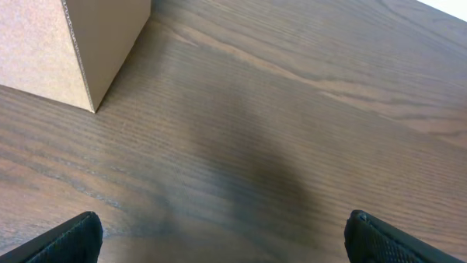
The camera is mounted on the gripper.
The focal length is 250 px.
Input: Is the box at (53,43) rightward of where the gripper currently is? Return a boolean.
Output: false
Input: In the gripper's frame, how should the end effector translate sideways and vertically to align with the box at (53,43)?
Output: You'd move 95mm to the left and 61mm up.
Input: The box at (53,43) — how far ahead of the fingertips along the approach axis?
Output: The box at (53,43) is 78mm ahead.
